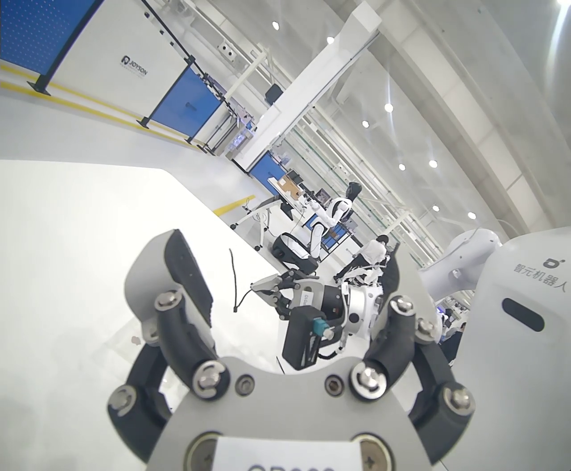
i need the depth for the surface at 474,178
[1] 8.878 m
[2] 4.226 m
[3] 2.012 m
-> 2
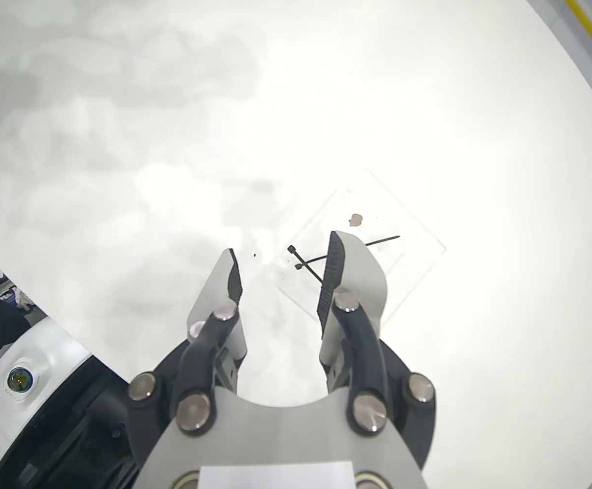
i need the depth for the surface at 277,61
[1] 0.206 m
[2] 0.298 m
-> 1
